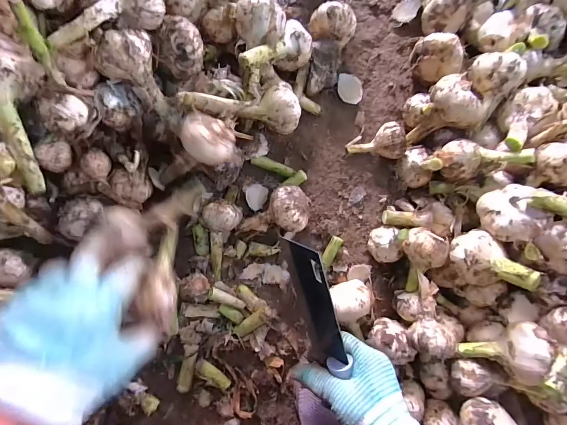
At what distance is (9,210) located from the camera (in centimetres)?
30.8

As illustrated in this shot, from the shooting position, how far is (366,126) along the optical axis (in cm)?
44.2

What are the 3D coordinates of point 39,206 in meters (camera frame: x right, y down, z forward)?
(-0.264, -0.006, 0.346)

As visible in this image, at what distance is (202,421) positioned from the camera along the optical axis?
0.40 m

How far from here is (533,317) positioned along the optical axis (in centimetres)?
35.6

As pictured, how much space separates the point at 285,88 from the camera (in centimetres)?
35.8

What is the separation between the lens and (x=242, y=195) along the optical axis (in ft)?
1.33

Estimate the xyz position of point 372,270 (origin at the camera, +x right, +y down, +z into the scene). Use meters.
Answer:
(0.120, 0.078, 0.428)

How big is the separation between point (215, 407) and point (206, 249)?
197 mm

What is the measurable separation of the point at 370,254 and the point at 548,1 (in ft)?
1.29

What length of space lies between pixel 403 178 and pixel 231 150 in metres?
0.23

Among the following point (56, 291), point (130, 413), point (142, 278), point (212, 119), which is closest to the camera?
point (56, 291)

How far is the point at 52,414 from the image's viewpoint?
201 millimetres

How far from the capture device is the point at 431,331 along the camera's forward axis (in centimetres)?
34.7

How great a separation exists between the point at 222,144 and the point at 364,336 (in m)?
0.29

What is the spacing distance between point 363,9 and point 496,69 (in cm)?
19.8

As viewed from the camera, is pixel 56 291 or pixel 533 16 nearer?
pixel 56 291

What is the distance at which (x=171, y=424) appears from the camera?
38.8 cm

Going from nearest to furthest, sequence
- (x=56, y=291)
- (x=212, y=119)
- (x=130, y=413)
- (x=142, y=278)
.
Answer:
(x=56, y=291) → (x=142, y=278) → (x=212, y=119) → (x=130, y=413)

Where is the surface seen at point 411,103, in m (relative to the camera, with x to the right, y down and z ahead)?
(0.168, -0.143, 0.420)

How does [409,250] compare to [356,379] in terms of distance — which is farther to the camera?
[409,250]

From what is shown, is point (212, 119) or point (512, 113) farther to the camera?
point (512, 113)

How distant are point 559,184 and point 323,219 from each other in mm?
259
